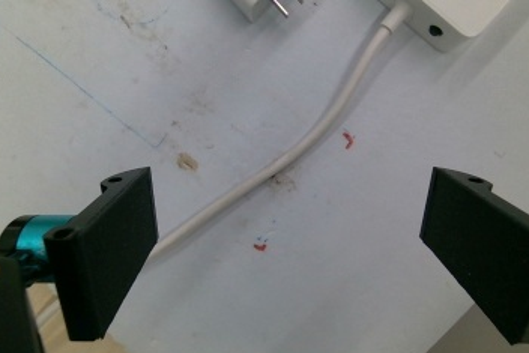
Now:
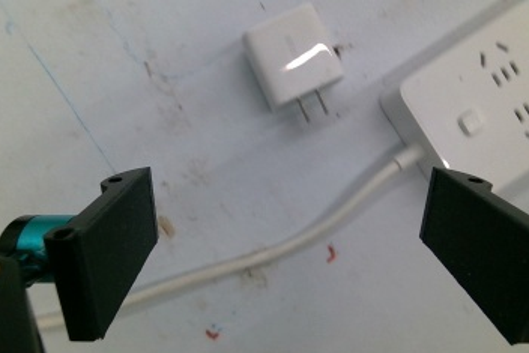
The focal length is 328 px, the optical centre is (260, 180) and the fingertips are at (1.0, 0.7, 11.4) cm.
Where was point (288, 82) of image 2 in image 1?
out of view
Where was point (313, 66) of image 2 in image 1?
out of view
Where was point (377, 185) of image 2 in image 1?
[371, 57]
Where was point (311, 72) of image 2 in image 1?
out of view
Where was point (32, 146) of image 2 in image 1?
[50, 127]
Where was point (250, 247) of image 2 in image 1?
[269, 156]
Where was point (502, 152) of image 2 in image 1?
out of view
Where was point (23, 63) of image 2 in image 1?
[17, 55]
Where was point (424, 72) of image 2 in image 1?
out of view
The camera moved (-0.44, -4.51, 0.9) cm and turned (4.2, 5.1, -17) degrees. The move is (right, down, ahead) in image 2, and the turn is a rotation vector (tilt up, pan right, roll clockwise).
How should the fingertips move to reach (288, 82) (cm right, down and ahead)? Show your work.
In image 1: out of view, so can't triangulate
Estimated depth ~ 19.1 cm
Right of the camera = (x - centre x) * depth / focal length = (288 - 260) * 19.1 / 328 = 1.6 cm
Down from the camera = (y - centre y) * depth / focal length = (82 - 180) * 19.1 / 328 = -5.7 cm
From the fingertips = (right, down, depth) - fingertips = (1.6, -5.7, 19.1) - (1.0, 0.7, 11.4) = (0.6, -6.4, 7.7) cm
If I closed now, would that point be between the fingertips? no
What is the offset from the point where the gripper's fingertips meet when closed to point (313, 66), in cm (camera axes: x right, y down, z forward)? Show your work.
In image 1: out of view, so can't triangulate
Estimated depth ~ 19.0 cm
Right of the camera = (x - centre x) * depth / focal length = (313 - 260) * 19.0 / 328 = 3.1 cm
Down from the camera = (y - centre y) * depth / focal length = (66 - 180) * 19.0 / 328 = -6.6 cm
From the fingertips = (right, down, depth) - fingertips = (3.1, -6.6, 19.0) - (1.0, 0.7, 11.4) = (2.1, -7.3, 7.6) cm
If I closed now, would that point be between the fingertips? no
